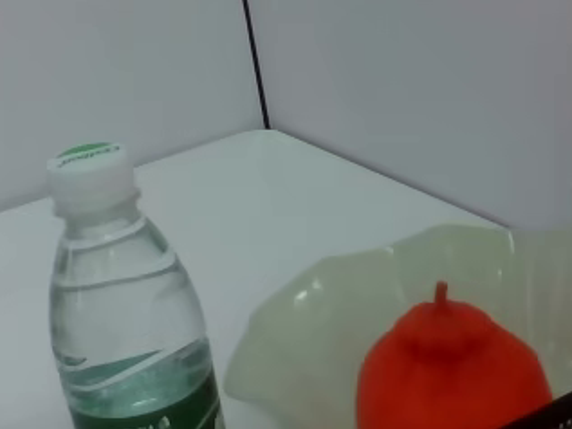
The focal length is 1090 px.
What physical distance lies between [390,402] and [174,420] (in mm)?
97

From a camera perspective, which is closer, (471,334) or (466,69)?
(471,334)

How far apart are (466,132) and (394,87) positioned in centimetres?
8.1

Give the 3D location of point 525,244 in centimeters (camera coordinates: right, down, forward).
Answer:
(12.3, 1.5, 56.3)

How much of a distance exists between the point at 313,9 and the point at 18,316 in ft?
1.06

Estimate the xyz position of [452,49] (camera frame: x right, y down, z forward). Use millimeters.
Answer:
(105, -104, 691)

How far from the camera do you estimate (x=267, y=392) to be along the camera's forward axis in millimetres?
491

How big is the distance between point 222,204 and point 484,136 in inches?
8.41

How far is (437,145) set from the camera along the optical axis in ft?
2.44

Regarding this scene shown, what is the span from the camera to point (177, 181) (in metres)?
0.87

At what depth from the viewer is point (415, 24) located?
2.350ft

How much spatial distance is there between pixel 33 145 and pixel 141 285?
0.50 m

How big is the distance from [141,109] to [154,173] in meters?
0.06

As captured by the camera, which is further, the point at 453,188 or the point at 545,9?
the point at 453,188

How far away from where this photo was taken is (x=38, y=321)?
2.236ft

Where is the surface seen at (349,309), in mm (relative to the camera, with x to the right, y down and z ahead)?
(32, 48, 550)

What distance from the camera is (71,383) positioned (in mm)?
416

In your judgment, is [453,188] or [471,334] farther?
[453,188]

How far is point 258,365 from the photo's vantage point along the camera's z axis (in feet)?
1.65

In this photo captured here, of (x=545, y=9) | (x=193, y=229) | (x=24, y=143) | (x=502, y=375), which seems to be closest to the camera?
(x=502, y=375)

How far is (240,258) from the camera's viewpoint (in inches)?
28.32

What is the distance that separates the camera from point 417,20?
0.71 meters

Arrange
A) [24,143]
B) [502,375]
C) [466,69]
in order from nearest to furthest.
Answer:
[502,375], [466,69], [24,143]
